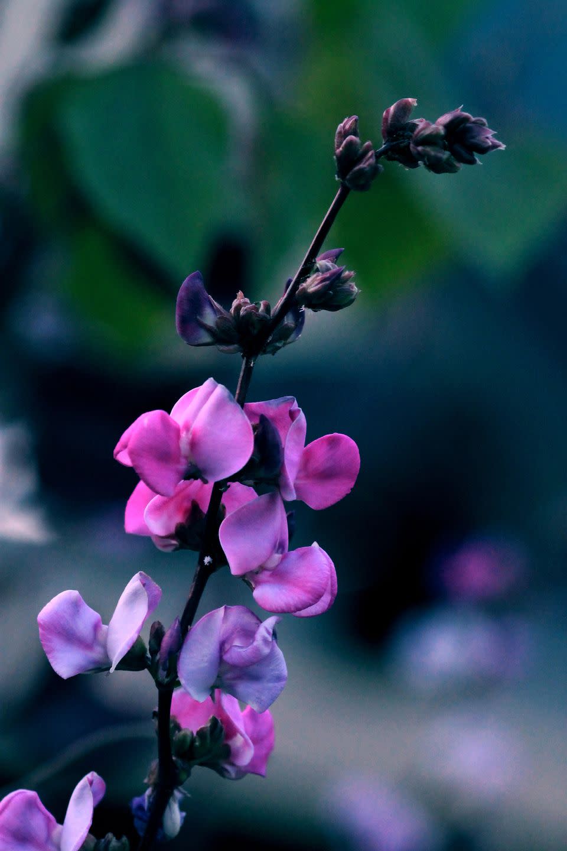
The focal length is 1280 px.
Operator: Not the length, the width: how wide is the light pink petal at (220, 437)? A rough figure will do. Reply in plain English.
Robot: The width across the light pink petal at (220, 437) works out to 16 mm.
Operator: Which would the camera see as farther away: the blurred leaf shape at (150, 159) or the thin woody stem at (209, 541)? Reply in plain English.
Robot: Of the blurred leaf shape at (150, 159) and the thin woody stem at (209, 541), the camera is farther from the blurred leaf shape.
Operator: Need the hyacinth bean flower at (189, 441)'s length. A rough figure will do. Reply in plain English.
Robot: The span of the hyacinth bean flower at (189, 441) along its longest direction is 22 mm.
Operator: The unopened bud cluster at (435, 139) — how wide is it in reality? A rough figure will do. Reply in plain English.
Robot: The width across the unopened bud cluster at (435, 139) works out to 10 mm.
